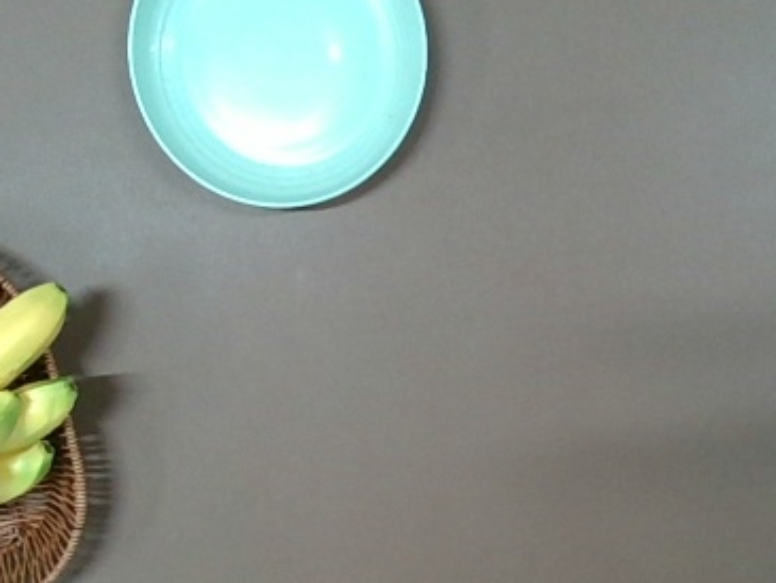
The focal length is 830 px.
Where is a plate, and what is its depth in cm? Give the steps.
Position in the image: (277, 28)
Endpoints: (128, 50), (426, 50)
Size in pixels = 426 - 128 = 298 px
Real size ≈ 19.6 cm
Depth = focal length · real size / size in pixels = 830 · 19.6 / 298 = 54.6 cm
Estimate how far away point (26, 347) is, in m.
0.53
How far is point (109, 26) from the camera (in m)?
0.56
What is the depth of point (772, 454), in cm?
60.5
